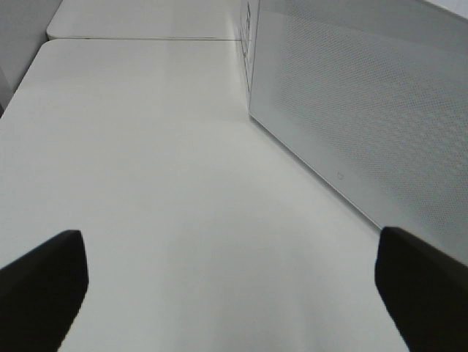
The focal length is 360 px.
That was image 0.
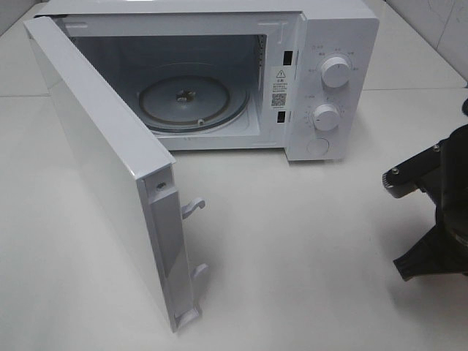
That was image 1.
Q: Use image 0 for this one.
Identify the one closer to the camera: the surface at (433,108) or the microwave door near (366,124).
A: the surface at (433,108)
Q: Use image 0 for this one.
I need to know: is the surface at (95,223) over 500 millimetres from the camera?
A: no
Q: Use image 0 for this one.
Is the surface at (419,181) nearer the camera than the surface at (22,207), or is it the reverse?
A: the surface at (419,181)
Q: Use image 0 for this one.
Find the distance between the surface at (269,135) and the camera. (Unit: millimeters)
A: 469 millimetres
